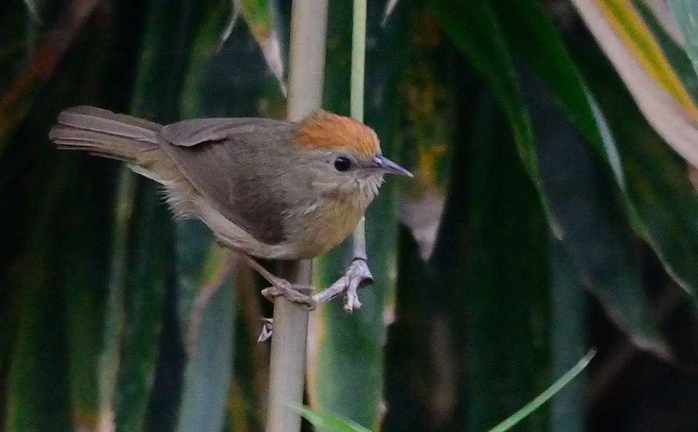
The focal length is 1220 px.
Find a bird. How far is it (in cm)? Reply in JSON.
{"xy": [247, 178], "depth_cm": 36.9}
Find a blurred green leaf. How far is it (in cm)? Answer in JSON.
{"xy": [593, 217], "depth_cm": 39.4}
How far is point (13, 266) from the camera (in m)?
0.42
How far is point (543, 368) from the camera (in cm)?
38.6
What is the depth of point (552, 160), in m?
0.40
